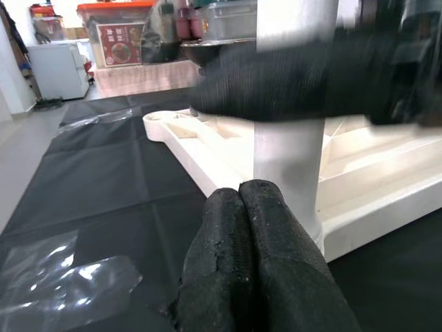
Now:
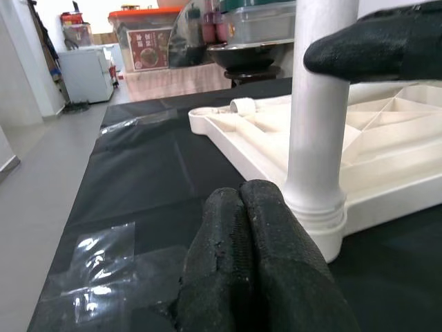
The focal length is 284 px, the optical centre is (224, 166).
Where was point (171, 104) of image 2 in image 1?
[137, 102]
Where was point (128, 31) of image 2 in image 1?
[97, 25]
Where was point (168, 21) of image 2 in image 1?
[140, 15]
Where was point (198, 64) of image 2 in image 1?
[172, 61]
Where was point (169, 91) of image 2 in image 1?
[143, 88]
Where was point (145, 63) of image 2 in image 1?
[117, 58]
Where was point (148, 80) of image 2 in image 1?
[121, 76]
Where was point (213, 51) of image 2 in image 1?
[186, 47]
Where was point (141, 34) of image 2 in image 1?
[112, 29]
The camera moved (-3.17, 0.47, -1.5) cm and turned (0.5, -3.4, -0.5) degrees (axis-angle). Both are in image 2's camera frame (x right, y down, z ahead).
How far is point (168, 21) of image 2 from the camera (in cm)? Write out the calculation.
Match in image 1: (140, 15)
Lens distortion: small
With the camera's turn undone = (140, 15) rotated by (-0.5, 3.4, 0.5) degrees = (160, 20)
Parallax in x = 160 - 168 = -8 px, too small to triangulate
Estimated depth: about 121.6 cm
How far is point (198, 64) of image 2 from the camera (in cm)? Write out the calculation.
Match in image 1: (172, 61)
Lens distortion: small
With the camera's turn undone = (172, 61) rotated by (-0.5, 3.4, 0.5) degrees = (190, 64)
Parallax in x = 190 - 198 = -8 px, too small to triangulate
Estimated depth: about 133.1 cm
